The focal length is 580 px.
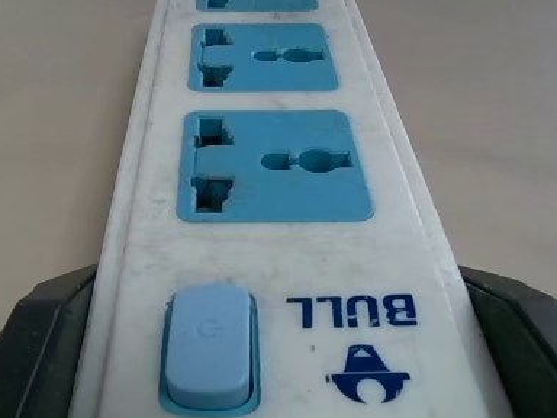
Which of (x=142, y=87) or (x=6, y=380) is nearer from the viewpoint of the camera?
(x=6, y=380)

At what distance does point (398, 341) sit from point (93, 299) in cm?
4.3

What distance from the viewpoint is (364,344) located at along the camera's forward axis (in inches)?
3.01

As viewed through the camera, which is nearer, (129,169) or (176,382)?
(176,382)

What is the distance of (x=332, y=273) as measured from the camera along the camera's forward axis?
0.281ft

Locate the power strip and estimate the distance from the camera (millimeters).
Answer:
[280,227], 93 millimeters

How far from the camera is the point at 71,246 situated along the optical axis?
12.8cm

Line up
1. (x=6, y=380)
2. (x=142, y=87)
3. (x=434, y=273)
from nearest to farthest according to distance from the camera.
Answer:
(x=6, y=380)
(x=434, y=273)
(x=142, y=87)

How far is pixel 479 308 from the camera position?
83 millimetres

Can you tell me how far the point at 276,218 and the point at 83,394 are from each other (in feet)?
0.137

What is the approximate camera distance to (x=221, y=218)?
9.4 cm

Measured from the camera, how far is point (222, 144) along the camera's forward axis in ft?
0.378

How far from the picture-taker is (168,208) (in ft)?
0.313

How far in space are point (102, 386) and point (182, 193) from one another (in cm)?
3.9

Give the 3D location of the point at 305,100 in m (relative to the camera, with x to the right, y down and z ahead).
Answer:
(0.005, -0.023, 0.124)

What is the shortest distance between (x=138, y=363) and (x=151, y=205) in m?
0.032

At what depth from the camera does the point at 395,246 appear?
0.091m

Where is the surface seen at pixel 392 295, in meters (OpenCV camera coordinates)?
(0.016, 0.012, 0.083)
